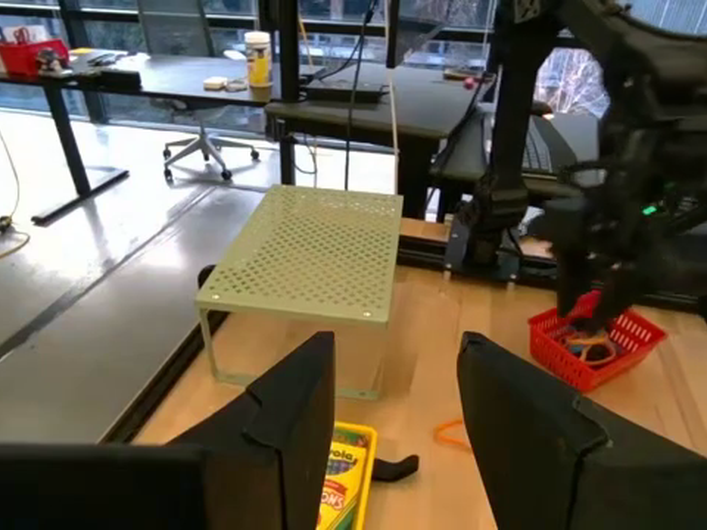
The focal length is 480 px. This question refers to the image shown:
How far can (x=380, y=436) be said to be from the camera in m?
0.53

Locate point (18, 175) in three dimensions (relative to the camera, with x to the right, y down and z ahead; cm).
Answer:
(-206.6, -55.0, 290.1)

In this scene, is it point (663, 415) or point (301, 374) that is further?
point (663, 415)

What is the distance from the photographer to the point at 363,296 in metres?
0.50

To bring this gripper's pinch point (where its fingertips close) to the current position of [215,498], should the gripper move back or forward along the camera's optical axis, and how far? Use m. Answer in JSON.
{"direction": "back", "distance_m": 0.071}

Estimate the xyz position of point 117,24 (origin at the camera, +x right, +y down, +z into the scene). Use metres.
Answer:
(-1.582, -1.611, 3.166)

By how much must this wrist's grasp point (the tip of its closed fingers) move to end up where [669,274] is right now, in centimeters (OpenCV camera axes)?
(25.4, -1.2, 28.8)

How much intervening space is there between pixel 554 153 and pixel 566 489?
3.367 ft

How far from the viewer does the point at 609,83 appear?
0.44 metres

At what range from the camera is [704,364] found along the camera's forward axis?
63.4 centimetres

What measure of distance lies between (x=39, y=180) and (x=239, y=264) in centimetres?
295.6

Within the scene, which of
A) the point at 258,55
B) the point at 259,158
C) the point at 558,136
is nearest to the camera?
the point at 558,136

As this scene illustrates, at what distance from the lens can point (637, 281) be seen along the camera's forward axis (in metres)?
0.42

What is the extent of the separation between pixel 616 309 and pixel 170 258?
210.9 cm

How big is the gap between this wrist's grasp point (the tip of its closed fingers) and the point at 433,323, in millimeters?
594

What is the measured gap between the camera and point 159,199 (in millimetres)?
2711

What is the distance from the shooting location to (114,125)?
3681 millimetres

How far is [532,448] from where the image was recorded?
71mm

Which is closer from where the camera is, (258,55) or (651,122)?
(651,122)

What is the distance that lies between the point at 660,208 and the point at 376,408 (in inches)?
13.93

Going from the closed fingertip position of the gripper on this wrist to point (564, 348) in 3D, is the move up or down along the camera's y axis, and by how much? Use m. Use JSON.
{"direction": "down", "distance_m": 0.084}

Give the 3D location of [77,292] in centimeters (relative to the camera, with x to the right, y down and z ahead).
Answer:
(-118.1, 11.6, 201.5)

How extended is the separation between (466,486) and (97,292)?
196.1 cm

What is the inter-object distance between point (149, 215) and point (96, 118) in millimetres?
1662

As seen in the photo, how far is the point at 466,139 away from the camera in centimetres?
108.6

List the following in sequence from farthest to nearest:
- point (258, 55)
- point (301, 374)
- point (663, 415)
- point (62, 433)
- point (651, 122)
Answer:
point (258, 55)
point (62, 433)
point (663, 415)
point (651, 122)
point (301, 374)

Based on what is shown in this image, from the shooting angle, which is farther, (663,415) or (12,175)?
(12,175)
